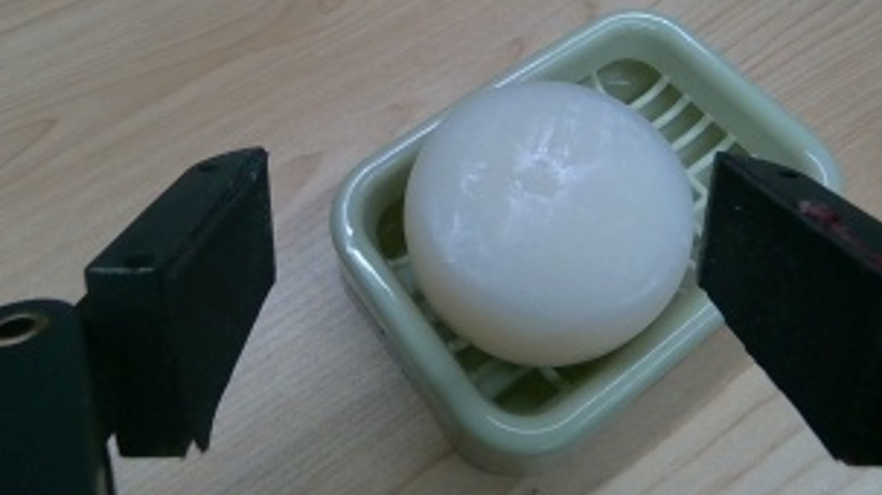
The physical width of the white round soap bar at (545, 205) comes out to 2.5 inches.
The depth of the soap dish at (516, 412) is 5.7 inches.
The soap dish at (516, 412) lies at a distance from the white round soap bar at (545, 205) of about 1.9 inches.
